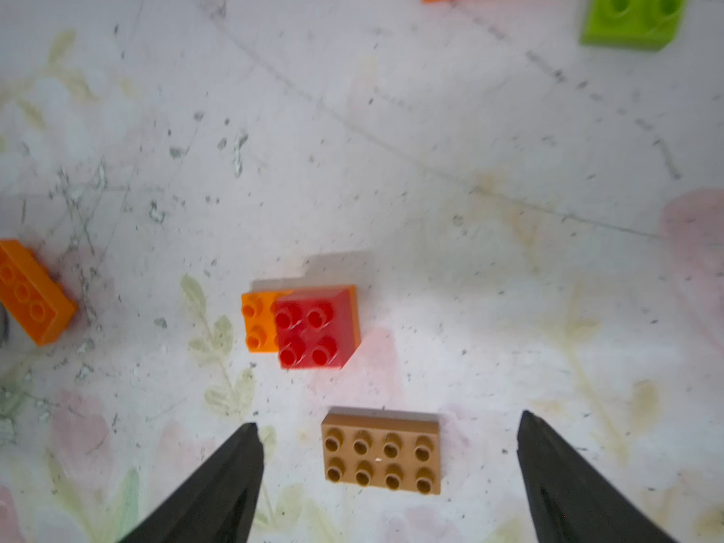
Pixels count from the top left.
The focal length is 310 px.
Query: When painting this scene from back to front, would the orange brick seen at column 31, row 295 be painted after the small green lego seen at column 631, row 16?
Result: no
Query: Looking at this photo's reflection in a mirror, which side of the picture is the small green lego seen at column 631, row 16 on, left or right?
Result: left
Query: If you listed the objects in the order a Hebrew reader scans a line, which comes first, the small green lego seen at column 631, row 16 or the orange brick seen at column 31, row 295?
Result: the small green lego
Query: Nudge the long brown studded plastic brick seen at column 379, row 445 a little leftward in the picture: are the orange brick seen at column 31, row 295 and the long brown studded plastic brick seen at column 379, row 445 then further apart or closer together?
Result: closer together
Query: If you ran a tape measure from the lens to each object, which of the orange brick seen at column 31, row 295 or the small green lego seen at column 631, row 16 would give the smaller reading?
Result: the small green lego
